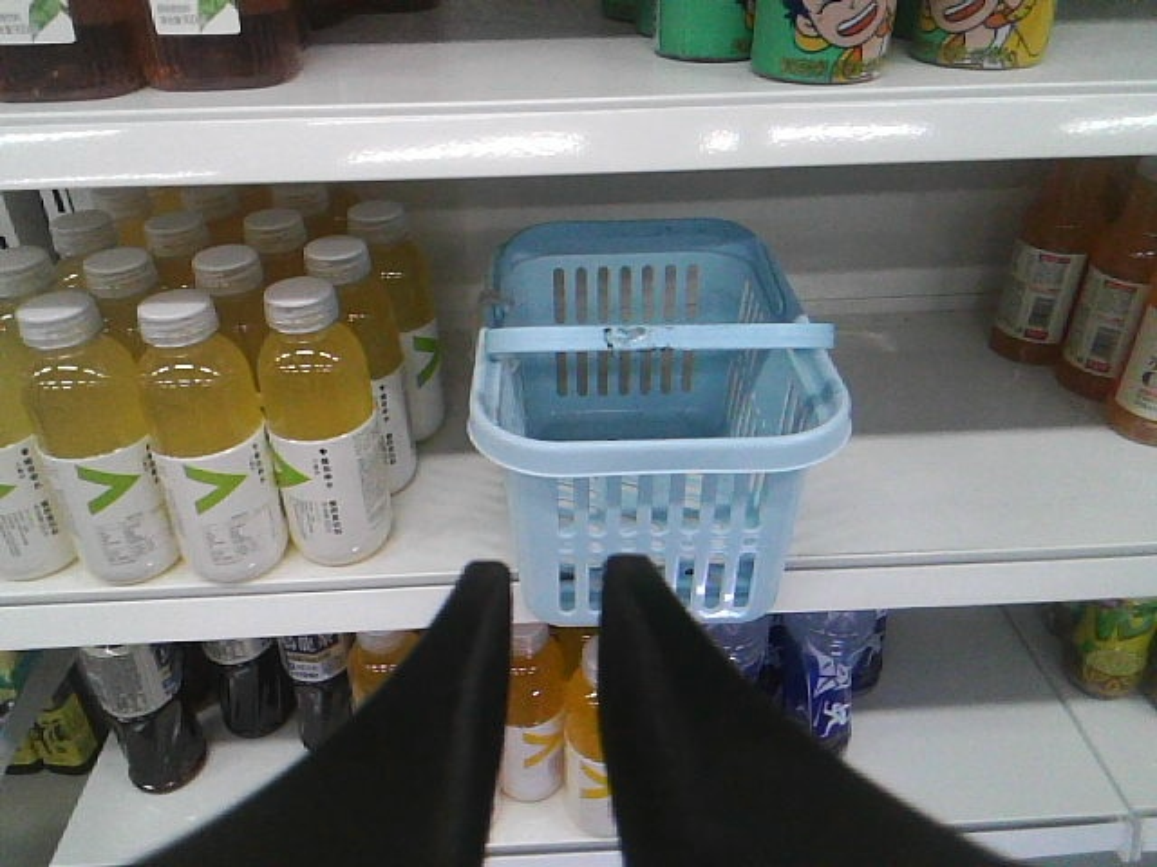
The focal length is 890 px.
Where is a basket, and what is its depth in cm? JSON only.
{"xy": [660, 443], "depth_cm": 43.1}
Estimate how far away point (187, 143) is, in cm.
40.4
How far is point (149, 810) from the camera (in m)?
0.761
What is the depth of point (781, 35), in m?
0.425
